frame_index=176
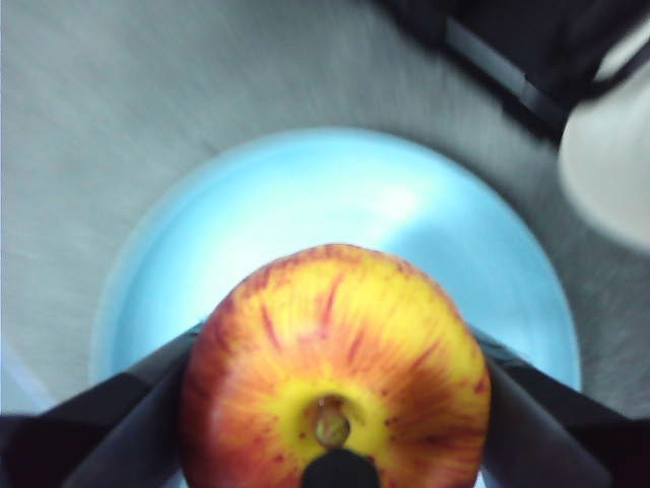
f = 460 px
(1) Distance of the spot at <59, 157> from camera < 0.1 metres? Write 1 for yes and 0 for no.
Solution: 0
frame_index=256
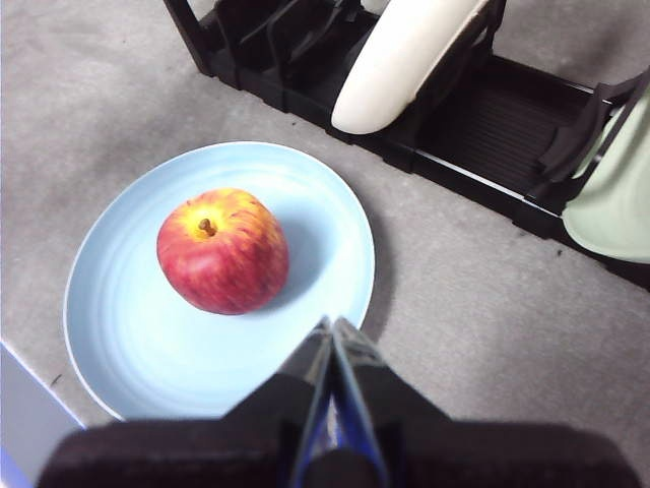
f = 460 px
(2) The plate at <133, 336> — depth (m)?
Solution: Estimated at 0.296 metres.
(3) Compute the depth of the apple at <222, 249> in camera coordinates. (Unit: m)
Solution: Roughly 0.243 metres.
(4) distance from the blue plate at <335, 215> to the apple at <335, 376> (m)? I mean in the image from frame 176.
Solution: Just about 0.143 metres.
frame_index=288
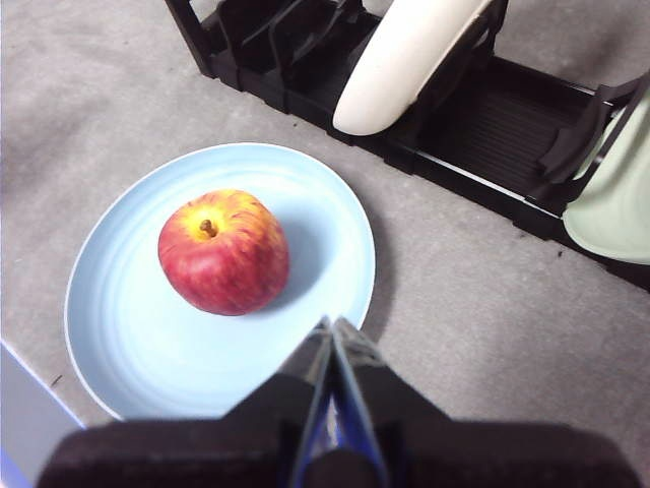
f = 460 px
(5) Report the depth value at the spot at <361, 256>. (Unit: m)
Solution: Roughly 0.287 metres.
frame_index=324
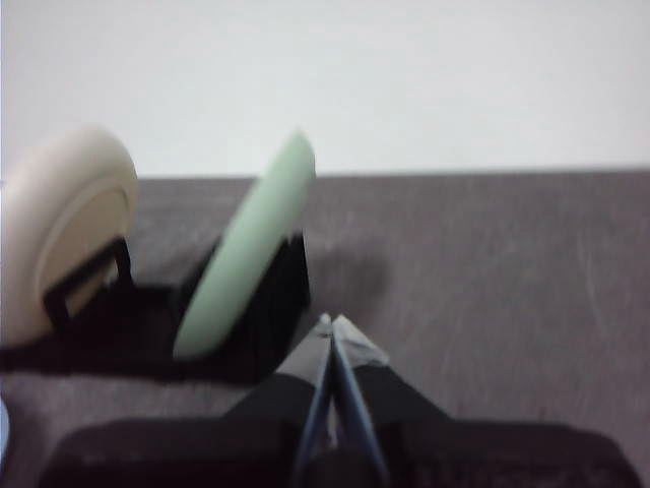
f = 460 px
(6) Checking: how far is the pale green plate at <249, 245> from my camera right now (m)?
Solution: Roughly 0.270 metres from the viewpoint.
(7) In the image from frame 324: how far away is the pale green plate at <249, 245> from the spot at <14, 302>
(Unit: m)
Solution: Estimated: 0.183 metres.
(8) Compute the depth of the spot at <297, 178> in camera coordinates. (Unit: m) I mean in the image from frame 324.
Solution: About 0.299 metres.
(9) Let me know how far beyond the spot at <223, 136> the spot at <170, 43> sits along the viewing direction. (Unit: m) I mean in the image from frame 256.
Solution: Around 0.065 metres deeper.
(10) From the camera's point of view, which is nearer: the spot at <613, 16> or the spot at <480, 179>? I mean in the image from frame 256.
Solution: The spot at <480, 179>, by the look of it.
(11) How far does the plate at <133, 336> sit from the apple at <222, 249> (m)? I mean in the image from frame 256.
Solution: The distance is about 0.104 metres.
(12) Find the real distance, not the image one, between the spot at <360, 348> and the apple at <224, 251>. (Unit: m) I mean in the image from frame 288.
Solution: I'd say 0.149 metres.
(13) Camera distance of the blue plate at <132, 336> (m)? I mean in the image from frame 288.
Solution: Maybe 0.296 metres.
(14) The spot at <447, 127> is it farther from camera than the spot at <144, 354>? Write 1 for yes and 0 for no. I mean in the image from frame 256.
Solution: 1
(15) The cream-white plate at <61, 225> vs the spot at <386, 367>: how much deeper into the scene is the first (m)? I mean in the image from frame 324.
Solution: Around 0.233 metres deeper.
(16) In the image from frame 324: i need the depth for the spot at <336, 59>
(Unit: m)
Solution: It's about 0.713 metres away.
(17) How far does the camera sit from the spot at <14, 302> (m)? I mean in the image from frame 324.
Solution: Maybe 0.319 metres.
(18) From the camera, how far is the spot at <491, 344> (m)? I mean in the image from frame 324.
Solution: Roughly 0.378 metres from the viewpoint.
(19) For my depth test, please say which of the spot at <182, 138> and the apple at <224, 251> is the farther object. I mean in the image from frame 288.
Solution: That's the spot at <182, 138>.
